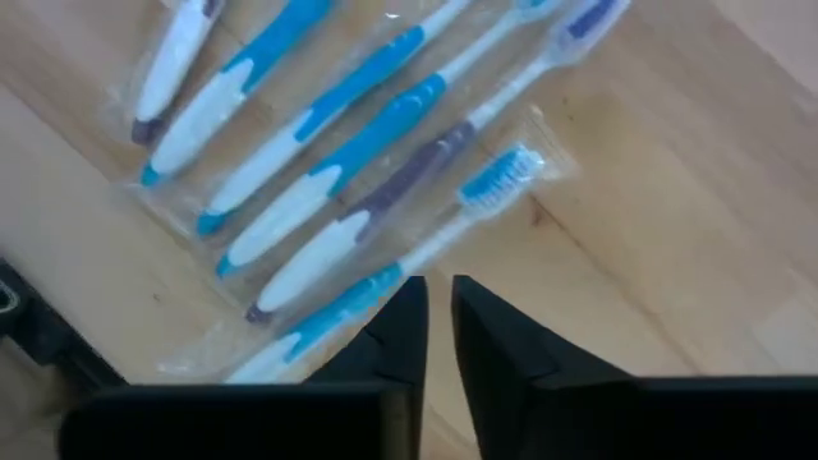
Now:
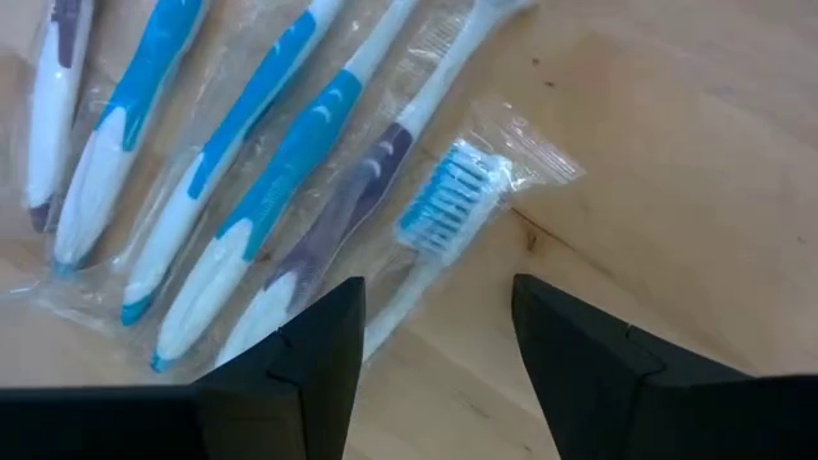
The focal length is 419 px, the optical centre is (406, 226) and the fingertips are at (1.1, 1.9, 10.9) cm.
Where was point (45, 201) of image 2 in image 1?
[156, 117]
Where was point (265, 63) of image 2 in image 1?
[379, 54]
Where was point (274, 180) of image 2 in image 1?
[368, 139]
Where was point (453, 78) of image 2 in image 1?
[513, 98]
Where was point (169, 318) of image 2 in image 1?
[247, 231]
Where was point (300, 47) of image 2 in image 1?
[410, 50]
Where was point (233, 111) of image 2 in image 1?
[345, 83]
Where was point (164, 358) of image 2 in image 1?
[233, 264]
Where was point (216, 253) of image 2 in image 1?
[306, 186]
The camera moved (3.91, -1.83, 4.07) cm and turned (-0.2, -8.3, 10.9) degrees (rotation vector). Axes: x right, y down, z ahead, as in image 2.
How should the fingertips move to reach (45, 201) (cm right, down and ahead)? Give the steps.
Match in image 1: (156, 117)
Lens distortion: small
With the camera's turn undone = (156, 117) rotated by (0.2, 8.3, -10.9) degrees = (217, 164)
Parallax in x = 217 - 45 = 172 px
Pixels from centre = 217 - 406 = -189 px
Depth = (focal length * move right - pixels from centre * move ahead) / parallax = (419 * 3.91 - (-189) * 4.07) / 172 = (1638.29 - (-769.23)) / 172 = 2407.52 / 172 = 14.0 cm
Right of the camera ≈ -12.3 cm
Down from the camera ≈ -0.9 cm
Offset = (right, down, depth) - fingertips = (-12.3, -0.9, 14.0) - (1.1, 1.9, 10.9) = (-13.4, -2.8, 3.1) cm
Would the fingertips close on that exact spot? no
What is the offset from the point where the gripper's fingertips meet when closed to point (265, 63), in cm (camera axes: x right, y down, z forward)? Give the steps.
Match in image 1: (379, 54)
Lens distortion: small
With the camera's turn undone = (379, 54) rotated by (0.2, 8.3, -10.9) degrees = (407, 56)
Parallax in x = 407 - 265 = 142 px
Pixels from centre = 407 - 406 = 1 px
Depth = (focal length * move right - pixels from centre * move ahead) / parallax = (419 * 3.91 - 1 * 4.07) / 142 = (1638.29 - 4.07) / 142 = 1634.22 / 142 = 11.5 cm
Right of the camera = (x - centre x) * depth / focal length = (265 - 406) * 11.5 / 419 = -3.9 cm
Down from the camera = (y - centre y) * depth / focal length = (63 - 226) * 11.5 / 419 = -4.5 cm
Offset = (right, down, depth) - fingertips = (-3.9, -4.5, 11.5) - (1.1, 1.9, 10.9) = (-5.0, -6.4, 0.6) cm
Would the fingertips close on that exact spot? no
